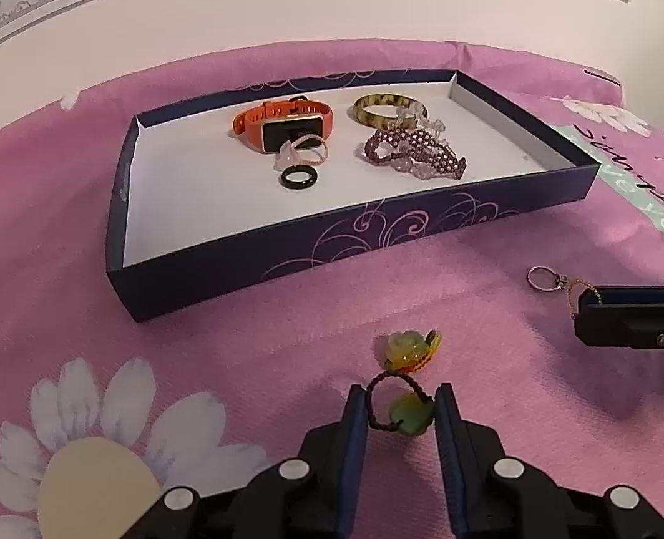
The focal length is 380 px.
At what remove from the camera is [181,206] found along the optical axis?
0.216 meters

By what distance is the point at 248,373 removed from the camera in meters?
0.144

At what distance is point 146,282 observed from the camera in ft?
0.485

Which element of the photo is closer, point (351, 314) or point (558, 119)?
point (351, 314)

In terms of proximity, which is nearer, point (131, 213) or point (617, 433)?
point (617, 433)

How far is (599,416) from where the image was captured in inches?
4.79

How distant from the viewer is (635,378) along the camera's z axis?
0.432 ft

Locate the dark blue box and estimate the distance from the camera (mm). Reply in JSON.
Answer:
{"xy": [334, 237], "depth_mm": 173}

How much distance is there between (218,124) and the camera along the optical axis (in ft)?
0.933

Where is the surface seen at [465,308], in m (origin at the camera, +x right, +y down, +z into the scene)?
(0.060, 0.017, 0.165)

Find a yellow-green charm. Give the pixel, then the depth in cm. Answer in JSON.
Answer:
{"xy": [410, 349], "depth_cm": 14.0}

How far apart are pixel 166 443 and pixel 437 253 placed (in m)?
0.152

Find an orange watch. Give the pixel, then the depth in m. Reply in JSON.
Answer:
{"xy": [278, 123], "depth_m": 0.241}

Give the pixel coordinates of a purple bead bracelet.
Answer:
(415, 154)

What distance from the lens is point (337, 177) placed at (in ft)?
0.774

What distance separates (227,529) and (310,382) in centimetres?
7.8

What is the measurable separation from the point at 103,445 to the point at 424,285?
15.7 cm

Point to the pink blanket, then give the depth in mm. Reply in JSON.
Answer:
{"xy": [246, 346], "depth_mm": 152}

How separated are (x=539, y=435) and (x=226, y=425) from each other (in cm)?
11.8

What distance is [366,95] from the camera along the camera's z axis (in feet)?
1.037

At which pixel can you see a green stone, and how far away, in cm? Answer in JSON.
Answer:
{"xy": [400, 416], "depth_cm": 12.1}

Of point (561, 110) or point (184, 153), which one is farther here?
point (561, 110)

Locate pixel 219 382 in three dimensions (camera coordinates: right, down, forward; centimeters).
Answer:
(-4.5, 4.3, 14.1)
